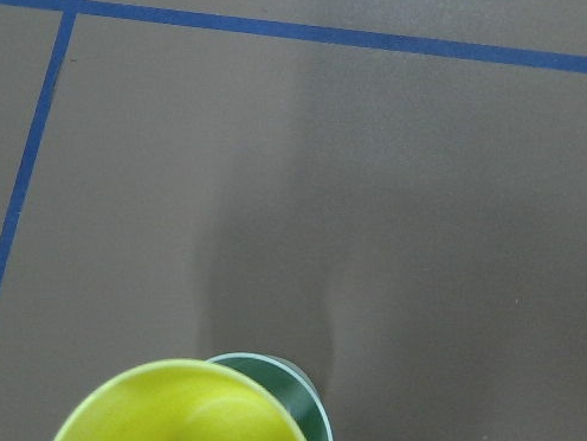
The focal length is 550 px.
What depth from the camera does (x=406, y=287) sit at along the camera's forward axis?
31.7cm

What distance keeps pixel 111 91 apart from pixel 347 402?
24.0 cm

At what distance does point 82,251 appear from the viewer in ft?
1.105

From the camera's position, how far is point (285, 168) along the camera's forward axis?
1.089 feet

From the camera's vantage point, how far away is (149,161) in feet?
1.115

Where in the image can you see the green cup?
(285, 379)

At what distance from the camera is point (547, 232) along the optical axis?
314 millimetres

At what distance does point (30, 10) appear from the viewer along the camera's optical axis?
14.22 inches

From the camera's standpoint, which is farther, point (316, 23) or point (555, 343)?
point (316, 23)

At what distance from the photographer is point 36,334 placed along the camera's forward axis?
13.10 inches

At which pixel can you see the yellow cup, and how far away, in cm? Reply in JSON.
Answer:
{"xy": [174, 433], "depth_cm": 21.6}

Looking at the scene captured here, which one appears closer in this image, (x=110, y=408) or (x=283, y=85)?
(x=110, y=408)

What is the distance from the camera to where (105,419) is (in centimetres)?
19.2

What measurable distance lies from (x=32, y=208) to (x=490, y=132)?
28.7 cm

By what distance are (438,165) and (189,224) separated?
0.153m

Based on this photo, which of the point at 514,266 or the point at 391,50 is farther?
the point at 391,50

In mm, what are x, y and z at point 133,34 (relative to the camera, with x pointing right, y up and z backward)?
(-106, 123, -352)

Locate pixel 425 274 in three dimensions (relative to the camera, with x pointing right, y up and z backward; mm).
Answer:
(75, -31, -317)

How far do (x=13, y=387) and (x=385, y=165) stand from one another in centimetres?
26.2
